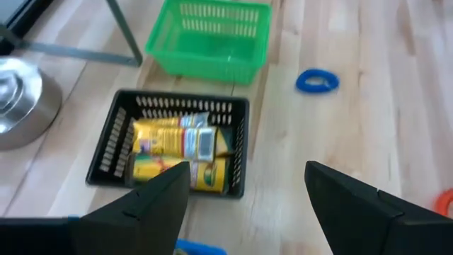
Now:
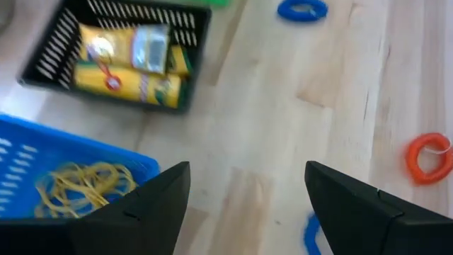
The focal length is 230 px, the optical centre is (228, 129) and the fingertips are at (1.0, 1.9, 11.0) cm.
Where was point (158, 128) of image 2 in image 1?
[209, 211]
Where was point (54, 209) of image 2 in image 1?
out of view
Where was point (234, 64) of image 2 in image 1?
[266, 138]
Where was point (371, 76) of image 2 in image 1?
[388, 139]
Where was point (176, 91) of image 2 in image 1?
[222, 173]
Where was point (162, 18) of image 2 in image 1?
[202, 107]
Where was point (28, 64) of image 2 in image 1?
[93, 164]
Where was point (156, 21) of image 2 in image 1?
[197, 109]
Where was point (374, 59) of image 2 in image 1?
[387, 122]
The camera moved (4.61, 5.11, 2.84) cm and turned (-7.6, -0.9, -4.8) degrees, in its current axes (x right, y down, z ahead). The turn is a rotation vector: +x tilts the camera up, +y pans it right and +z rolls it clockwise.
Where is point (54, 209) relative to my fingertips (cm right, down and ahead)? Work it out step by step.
Same point in image 1: out of view, so can't triangulate
Depth by eye ≈ 20.9 cm
Right of the camera ≈ -16.0 cm
Down from the camera ≈ 7.3 cm
From the fingertips = (right, down, depth) - fingertips = (-16.0, 7.3, 20.9) - (1.0, 1.9, 11.0) = (-17.0, 5.4, 9.9) cm
Is that point where the fingertips would close? no
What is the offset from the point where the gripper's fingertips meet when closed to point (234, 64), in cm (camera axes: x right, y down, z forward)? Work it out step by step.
Same point in image 1: (266, 138)
Lens distortion: small
Corrected for the turn = (266, 138) rotated by (7.6, 0.9, 4.8) degrees = (270, 111)
Disparity in y = 111 - 64 = 47 px
Pixels from centre = 111 - 129 = -18 px
Depth = (focal length × move down - pixels from centre × move ahead) / disparity = (230 × 5.11 - (-18) × 2.84) / 47 = (1175.3 - (-51.12)) / 47 = 1226.42 / 47 = 26.1 cm
Right of the camera = (x - centre x) × depth / focal length = (234 - 228) × 26.1 / 230 = 0.7 cm
Down from the camera = (y - centre y) × depth / focal length = (64 - 129) × 26.1 / 230 = -7.4 cm
From the fingertips = (right, down, depth) - fingertips = (0.7, -7.4, 26.1) - (1.0, 1.9, 11.0) = (-0.3, -9.3, 15.1) cm
Is that point where the fingertips would close? no
